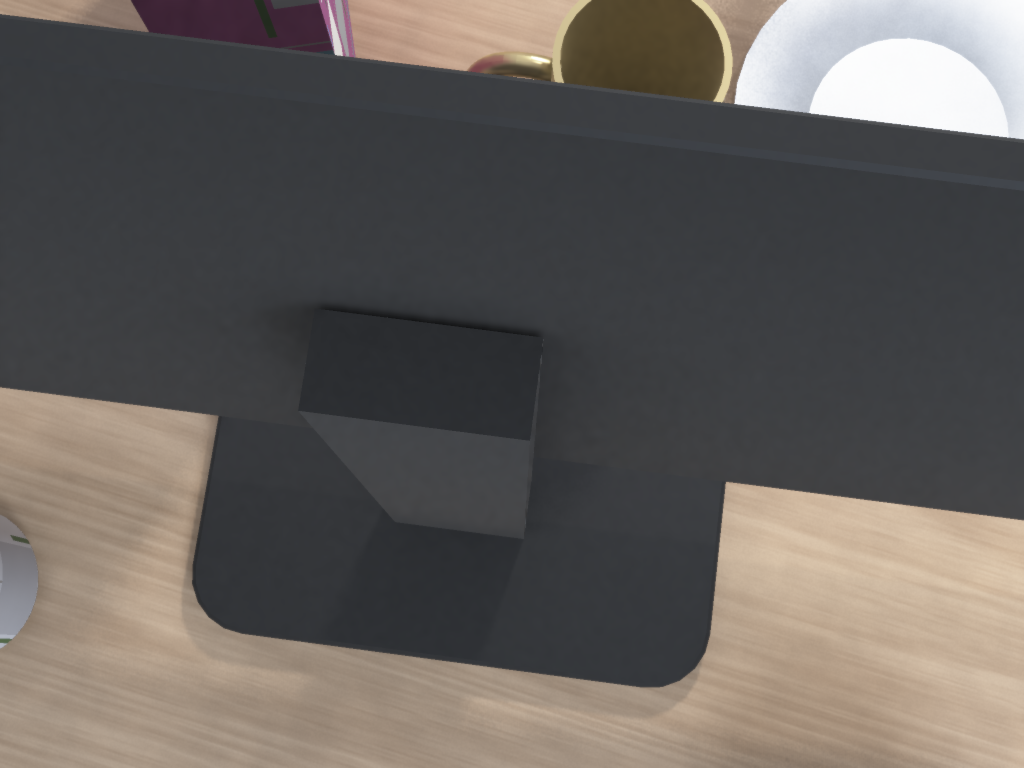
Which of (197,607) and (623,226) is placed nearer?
(623,226)

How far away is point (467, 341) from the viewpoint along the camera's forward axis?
0.33 m

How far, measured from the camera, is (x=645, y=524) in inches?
23.41

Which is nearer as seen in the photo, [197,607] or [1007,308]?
[1007,308]

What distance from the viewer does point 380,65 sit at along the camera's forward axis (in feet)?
0.69

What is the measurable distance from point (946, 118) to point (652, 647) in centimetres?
27.3

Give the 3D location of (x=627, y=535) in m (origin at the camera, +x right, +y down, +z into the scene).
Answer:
(0.049, 0.064, 0.594)

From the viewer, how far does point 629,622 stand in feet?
1.93

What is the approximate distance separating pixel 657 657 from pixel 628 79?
9.99 inches

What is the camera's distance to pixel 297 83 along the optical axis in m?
0.21

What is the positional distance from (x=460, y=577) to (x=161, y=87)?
401mm

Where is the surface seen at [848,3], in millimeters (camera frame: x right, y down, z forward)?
(153, -173, 639)

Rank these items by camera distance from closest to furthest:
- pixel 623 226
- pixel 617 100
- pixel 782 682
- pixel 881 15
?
1. pixel 617 100
2. pixel 623 226
3. pixel 782 682
4. pixel 881 15

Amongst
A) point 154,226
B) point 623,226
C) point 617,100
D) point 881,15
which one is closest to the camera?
point 617,100

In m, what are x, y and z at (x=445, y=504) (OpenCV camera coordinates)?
(-0.024, 0.043, 0.497)

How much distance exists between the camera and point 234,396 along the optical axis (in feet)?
1.61

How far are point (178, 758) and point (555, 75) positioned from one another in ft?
1.05

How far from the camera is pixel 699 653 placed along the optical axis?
0.58 m

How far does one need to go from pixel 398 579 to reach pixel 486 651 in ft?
0.16

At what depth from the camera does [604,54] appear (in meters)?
0.60

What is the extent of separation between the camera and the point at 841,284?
26.5cm

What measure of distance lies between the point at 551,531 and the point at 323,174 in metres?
0.37

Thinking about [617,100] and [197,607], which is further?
[197,607]
